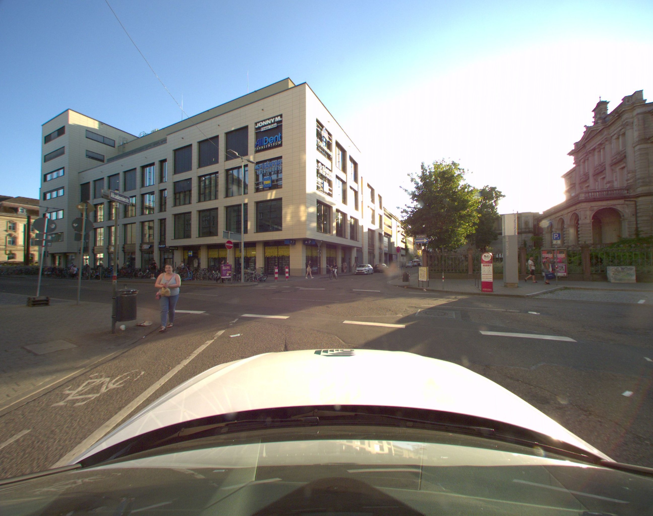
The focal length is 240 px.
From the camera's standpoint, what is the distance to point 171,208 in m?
32.9

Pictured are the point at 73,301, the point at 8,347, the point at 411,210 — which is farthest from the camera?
the point at 411,210

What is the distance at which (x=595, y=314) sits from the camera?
7.34 meters

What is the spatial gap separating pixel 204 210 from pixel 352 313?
2884cm

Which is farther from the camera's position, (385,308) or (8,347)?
(385,308)

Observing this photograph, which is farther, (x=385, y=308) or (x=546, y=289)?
(x=546, y=289)

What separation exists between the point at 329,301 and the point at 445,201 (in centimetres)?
1611

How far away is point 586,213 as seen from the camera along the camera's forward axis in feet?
88.5

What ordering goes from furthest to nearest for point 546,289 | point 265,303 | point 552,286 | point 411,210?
point 411,210
point 552,286
point 546,289
point 265,303

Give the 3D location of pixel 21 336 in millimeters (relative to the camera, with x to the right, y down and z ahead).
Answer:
(-6647, 1687, 5237)

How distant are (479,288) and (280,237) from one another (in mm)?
17950

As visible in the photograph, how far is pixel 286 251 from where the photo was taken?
88.2 feet

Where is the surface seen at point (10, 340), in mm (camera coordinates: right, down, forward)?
(-6524, 1685, 4968)

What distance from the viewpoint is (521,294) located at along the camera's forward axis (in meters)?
12.3

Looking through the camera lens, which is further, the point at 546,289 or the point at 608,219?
the point at 608,219

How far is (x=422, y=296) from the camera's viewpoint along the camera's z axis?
11996 millimetres

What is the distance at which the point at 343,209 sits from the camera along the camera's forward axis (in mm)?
32194

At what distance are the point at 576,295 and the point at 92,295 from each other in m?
25.5

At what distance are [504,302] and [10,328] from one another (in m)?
15.7

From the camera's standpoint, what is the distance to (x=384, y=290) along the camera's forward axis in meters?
14.9

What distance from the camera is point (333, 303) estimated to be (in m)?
9.08

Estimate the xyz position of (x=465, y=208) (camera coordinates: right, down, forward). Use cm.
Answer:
(1082, -380, 1965)

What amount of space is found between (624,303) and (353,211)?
28.4 meters
